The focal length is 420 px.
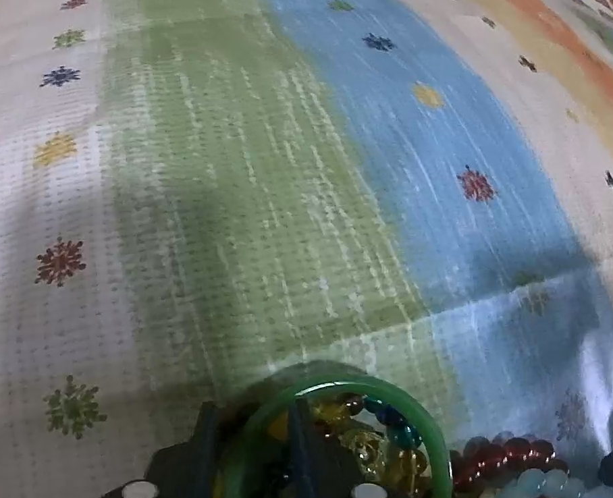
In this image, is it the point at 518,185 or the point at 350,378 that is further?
the point at 518,185

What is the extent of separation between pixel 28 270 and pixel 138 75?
0.12 metres

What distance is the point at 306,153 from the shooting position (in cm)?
18.5

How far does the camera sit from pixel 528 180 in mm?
209

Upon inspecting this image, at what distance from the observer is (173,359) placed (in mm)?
130

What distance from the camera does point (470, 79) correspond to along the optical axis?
248 millimetres

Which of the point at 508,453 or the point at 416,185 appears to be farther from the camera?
the point at 416,185

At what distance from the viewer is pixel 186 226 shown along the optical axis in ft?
0.51

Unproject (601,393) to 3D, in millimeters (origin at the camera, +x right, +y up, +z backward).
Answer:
(146, -60, -154)

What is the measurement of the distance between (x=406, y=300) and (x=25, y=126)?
7.77 inches

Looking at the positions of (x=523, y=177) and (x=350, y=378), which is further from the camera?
(x=523, y=177)

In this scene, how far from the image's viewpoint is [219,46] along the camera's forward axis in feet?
0.72

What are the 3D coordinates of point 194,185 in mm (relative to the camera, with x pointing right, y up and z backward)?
(-45, 27, -166)

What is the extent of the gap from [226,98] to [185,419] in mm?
150

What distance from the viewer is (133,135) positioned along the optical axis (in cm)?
17.5

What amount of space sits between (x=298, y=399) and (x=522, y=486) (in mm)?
95

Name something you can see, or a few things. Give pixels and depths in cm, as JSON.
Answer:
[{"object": "striped tablecloth", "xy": [177, 154], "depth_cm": 17.3}]

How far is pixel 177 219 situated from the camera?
15.7cm
